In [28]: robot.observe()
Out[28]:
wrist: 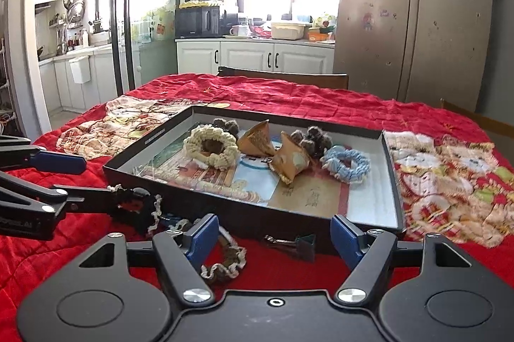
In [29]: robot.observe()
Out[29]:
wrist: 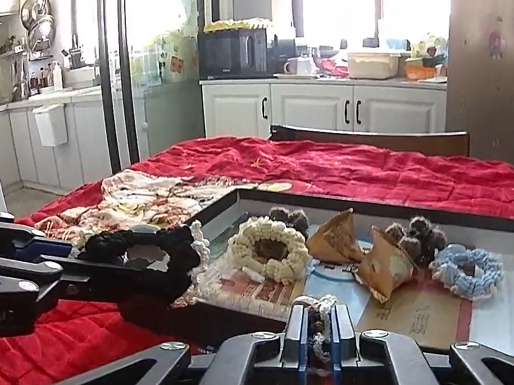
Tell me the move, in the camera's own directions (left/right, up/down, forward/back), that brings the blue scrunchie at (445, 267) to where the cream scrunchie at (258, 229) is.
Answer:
left by 6.2 inches, then up by 1.2 inches, then forward by 1.5 inches
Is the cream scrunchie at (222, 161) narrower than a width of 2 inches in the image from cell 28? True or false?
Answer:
false
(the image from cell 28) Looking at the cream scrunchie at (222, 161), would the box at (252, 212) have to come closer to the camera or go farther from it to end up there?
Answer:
farther
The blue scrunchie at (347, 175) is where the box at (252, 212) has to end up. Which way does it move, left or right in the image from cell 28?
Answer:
right
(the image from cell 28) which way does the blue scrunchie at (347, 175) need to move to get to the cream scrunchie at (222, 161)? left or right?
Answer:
left
